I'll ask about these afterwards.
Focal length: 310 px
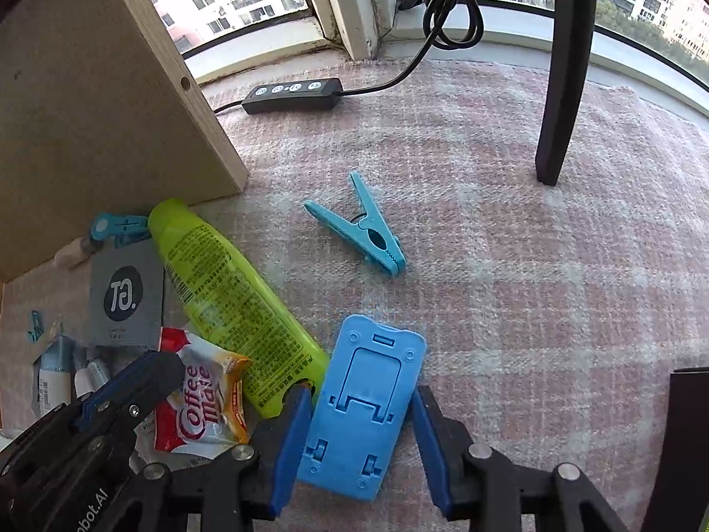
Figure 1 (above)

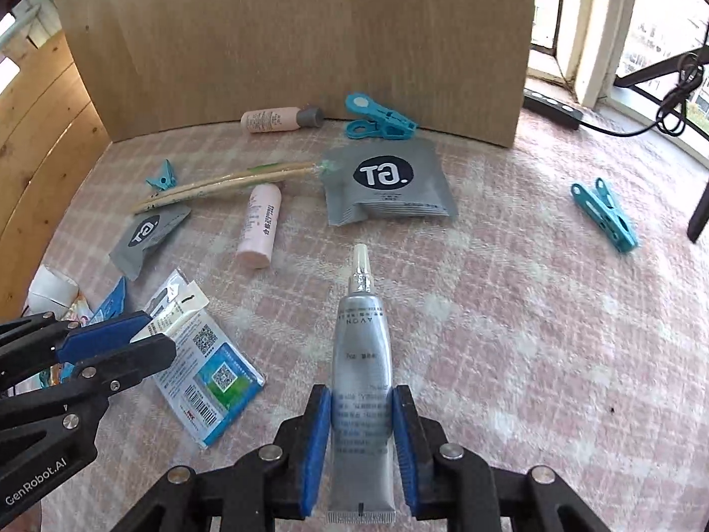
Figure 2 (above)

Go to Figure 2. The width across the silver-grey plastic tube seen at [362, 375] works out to 1.0 in.
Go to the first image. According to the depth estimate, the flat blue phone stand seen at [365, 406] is 4.7 in from the camera.
